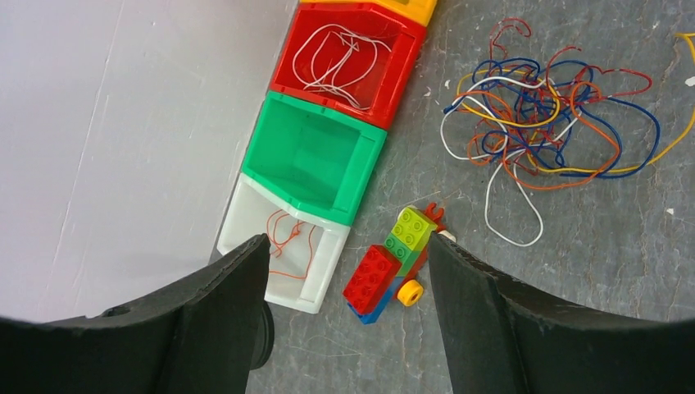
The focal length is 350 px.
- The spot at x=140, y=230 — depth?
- Approx. 58.5 cm.
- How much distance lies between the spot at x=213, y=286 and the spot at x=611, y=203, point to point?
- Approx. 31.3 cm.
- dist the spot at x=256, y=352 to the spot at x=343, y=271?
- Approx. 20.4 cm.
